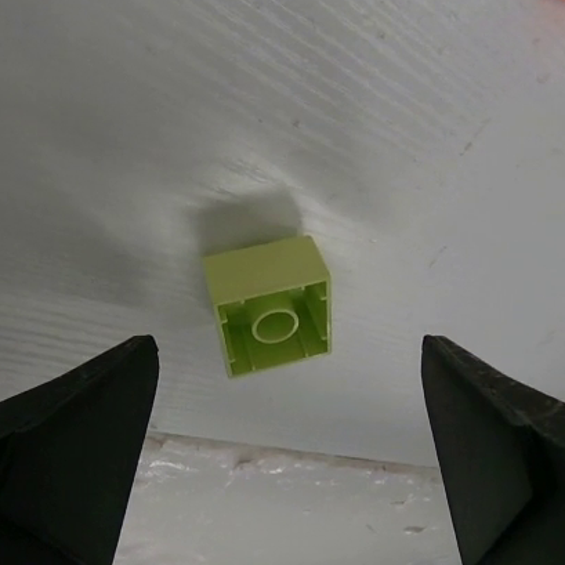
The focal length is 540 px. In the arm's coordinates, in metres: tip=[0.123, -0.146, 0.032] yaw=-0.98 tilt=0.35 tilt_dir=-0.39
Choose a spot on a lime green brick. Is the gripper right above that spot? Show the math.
Lime green brick: pixel (270, 288)
Where the gripper would land: (281, 336)
Offset right in the picture ≈ -0.002 m
Offset up in the picture ≈ 0.020 m
Picture right, in the arm's axes = (cos(yaw), sin(yaw)) = (cos(-0.98), sin(-0.98)) = (0.557, -0.830)
Picture up, in the arm's axes = (-sin(yaw), cos(yaw)) = (0.830, 0.557)
Move = offset right × picture right + offset up × picture up = -0.002 × (0.557, -0.830) + 0.020 × (0.830, 0.557) = (0.015, 0.013) m
New position = tip + move = (0.123, -0.146) + (0.015, 0.013) = (0.138, -0.133) m
Length of the move = √(0.015² + 0.013²) = 0.01985 m
Lined up (within 0.02 m)? 0.01985 < 0.02, so yes
